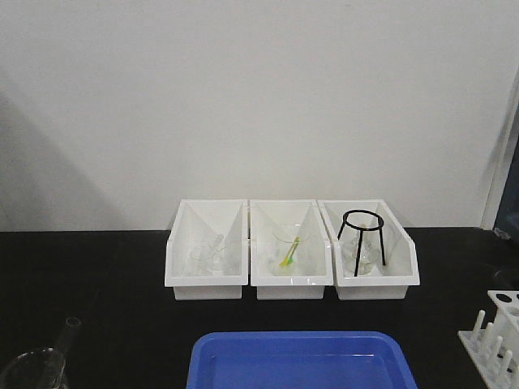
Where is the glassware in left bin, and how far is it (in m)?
(203, 260), 0.878 m
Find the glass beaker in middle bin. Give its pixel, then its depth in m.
(287, 241), 0.938 m
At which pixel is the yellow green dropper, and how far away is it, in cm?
(288, 261), 85.6 cm
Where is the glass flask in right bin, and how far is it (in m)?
(367, 250), 0.848 m
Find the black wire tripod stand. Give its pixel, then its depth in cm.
(345, 224), 92.5 cm
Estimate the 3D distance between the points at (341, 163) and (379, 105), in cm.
15.6
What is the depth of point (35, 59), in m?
0.841
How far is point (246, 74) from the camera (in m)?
0.868
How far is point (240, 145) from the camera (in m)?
0.934
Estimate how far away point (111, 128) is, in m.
0.914
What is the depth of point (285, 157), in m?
0.948
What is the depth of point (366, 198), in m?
0.990
